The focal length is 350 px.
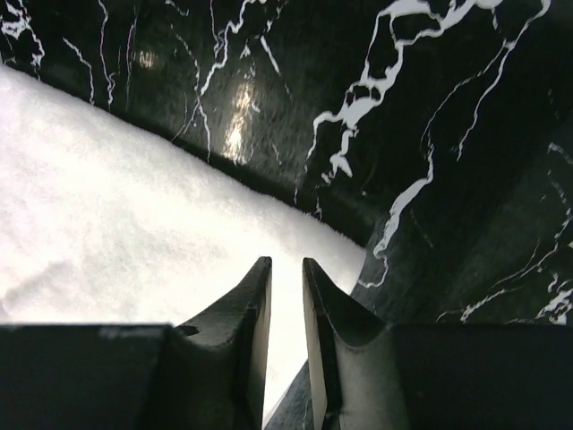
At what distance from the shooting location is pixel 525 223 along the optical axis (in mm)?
163

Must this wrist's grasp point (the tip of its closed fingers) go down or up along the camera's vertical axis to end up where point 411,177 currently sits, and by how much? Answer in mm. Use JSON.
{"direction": "up", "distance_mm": 39}

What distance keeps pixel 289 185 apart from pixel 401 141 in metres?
0.061

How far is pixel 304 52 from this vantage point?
0.162m

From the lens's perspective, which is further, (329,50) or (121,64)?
(121,64)

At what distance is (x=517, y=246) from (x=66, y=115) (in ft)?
0.853

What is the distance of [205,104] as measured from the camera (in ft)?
0.606

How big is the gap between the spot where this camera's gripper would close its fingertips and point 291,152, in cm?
6.2

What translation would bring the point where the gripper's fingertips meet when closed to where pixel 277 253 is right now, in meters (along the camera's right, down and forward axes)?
(-0.005, 0.000, 0.054)

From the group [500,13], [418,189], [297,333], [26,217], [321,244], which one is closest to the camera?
[500,13]

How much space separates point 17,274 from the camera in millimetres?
270

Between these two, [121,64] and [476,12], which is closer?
[476,12]

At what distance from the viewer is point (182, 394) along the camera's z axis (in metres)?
0.037

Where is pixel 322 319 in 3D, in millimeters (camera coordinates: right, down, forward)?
(8, 24, 83)

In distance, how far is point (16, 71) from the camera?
0.690 feet

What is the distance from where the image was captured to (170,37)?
17.6 cm

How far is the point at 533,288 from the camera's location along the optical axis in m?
0.173

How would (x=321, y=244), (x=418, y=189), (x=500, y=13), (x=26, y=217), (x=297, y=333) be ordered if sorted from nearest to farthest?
(x=500, y=13) < (x=418, y=189) < (x=321, y=244) < (x=297, y=333) < (x=26, y=217)

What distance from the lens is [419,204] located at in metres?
0.173

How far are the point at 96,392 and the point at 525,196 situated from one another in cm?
18.0

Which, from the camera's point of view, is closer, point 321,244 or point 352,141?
point 352,141

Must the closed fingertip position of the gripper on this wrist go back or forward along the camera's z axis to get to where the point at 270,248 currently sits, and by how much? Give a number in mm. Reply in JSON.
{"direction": "forward", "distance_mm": 55}

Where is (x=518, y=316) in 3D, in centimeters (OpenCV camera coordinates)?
(11.9, 5.1, 18.0)

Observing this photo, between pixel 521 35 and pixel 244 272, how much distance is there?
0.178m

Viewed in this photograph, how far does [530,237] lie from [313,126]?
116 mm

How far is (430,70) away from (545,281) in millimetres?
116

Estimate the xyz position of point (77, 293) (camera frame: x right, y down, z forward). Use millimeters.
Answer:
(-159, 56, 260)
